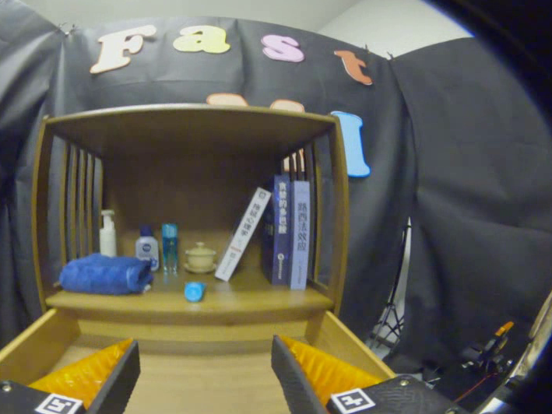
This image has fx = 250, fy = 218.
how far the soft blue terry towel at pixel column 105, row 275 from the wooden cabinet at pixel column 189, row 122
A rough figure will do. Going straight from the soft blue terry towel at pixel column 105, row 275 to the wooden cabinet at pixel column 189, row 122 covers 360 millimeters.
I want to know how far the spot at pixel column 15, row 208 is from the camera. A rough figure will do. Looking through the camera, the spot at pixel column 15, row 208 is about 495 millimeters away.
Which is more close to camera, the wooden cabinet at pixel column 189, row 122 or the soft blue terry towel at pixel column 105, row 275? The nearer to the camera, of the wooden cabinet at pixel column 189, row 122 and the soft blue terry towel at pixel column 105, row 275, is the soft blue terry towel.
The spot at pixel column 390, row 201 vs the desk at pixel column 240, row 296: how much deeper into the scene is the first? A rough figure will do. Measured from the camera, the spot at pixel column 390, row 201 sits behind the desk at pixel column 240, row 296 by 562 millimeters.
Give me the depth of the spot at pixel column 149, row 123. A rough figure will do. The z-distance from the camera to the spot at pixel column 149, row 123 is 413 millimeters.
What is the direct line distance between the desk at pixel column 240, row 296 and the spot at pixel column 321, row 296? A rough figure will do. The distance of the desk at pixel column 240, row 296 from the spot at pixel column 321, row 296 is about 158 millimeters.
